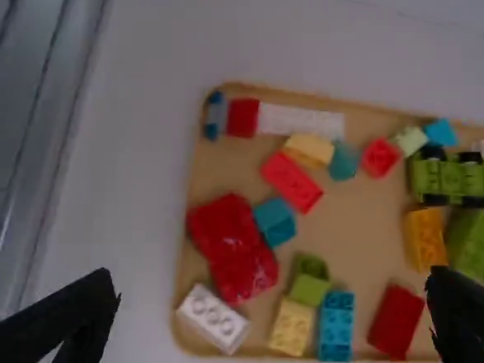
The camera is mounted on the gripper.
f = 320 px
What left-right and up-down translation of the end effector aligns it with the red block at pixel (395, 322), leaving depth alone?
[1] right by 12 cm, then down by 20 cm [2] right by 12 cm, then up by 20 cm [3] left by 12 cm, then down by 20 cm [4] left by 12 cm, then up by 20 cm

[1] right by 12 cm, then down by 20 cm

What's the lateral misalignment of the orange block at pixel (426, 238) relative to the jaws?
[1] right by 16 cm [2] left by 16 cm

[1] right by 16 cm

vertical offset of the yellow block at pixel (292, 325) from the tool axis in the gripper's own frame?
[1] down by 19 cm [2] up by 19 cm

[1] down by 19 cm

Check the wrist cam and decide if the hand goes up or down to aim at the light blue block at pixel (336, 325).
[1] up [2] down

[2] down

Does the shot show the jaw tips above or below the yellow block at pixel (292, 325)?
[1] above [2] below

[1] above

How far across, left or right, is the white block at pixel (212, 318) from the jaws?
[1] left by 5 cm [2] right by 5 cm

[1] left by 5 cm

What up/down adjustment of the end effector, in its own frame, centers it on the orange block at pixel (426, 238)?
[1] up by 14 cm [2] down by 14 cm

[2] down by 14 cm

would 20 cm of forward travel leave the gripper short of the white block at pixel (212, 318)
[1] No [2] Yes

[1] No

